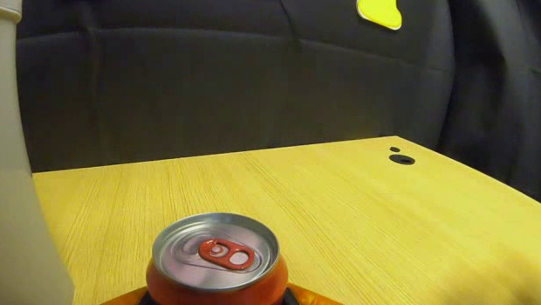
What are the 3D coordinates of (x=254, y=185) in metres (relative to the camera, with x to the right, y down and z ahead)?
(-0.022, 0.053, 0.392)

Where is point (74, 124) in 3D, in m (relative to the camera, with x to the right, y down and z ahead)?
(-0.301, -0.055, 0.355)

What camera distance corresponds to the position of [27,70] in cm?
27.3

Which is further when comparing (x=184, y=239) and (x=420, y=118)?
(x=420, y=118)

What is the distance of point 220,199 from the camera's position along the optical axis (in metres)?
0.351

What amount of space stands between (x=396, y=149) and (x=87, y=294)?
627 millimetres

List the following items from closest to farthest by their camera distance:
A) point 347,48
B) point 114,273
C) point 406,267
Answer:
point 114,273 → point 406,267 → point 347,48

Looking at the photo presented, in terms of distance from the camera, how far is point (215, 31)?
0.380m

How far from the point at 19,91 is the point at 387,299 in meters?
0.550

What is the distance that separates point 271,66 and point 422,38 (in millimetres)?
422

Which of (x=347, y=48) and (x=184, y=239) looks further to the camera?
(x=347, y=48)

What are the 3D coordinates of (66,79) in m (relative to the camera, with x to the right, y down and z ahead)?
(-0.291, -0.130, 0.316)

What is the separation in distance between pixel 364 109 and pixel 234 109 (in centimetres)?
29.2

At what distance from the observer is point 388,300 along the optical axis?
201mm

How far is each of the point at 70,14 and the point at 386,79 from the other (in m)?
0.608

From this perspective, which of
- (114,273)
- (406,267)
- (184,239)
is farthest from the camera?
(406,267)

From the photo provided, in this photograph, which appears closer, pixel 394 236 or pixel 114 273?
pixel 114 273

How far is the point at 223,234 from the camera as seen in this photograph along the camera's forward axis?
11.5cm

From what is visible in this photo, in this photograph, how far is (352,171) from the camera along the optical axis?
1.511 ft

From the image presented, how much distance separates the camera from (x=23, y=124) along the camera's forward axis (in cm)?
31.0

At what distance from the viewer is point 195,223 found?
0.118 meters

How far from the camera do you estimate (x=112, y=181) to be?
0.369 m

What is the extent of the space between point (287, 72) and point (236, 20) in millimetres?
134
